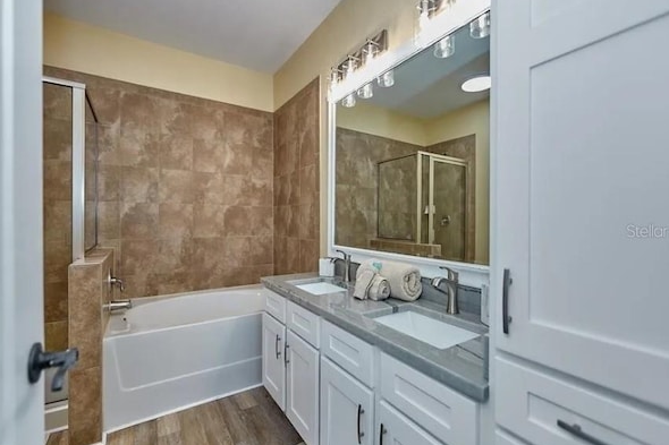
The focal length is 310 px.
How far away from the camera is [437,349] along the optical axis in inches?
38.9

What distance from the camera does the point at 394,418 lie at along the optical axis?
1.05 meters

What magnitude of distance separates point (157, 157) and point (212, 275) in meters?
1.18

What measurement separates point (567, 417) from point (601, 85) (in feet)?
2.19

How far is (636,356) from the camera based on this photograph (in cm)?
54

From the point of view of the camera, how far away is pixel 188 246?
2949 mm

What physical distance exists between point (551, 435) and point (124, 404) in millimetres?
2322

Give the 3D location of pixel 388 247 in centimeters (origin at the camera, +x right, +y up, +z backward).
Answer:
(33, -15, -191)

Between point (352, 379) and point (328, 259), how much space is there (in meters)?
1.07

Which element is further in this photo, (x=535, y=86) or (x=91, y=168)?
(x=91, y=168)

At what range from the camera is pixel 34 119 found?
2.11 ft

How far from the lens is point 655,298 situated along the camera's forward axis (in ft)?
1.73

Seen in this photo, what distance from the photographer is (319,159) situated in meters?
2.50

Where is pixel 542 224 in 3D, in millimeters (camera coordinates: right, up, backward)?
(456, -5, -679)

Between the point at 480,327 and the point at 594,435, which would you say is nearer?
the point at 594,435

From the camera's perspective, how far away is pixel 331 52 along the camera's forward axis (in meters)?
2.37

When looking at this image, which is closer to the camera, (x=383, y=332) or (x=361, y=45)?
(x=383, y=332)

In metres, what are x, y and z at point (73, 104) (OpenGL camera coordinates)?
(-1.75, 0.79, -2.13)

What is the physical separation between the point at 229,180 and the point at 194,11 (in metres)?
1.37

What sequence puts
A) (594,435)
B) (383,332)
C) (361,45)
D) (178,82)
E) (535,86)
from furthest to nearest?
(178,82), (361,45), (383,332), (535,86), (594,435)

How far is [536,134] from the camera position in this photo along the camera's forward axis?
69 cm

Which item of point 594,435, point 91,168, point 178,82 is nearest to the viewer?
point 594,435

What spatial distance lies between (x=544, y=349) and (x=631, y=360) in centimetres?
14
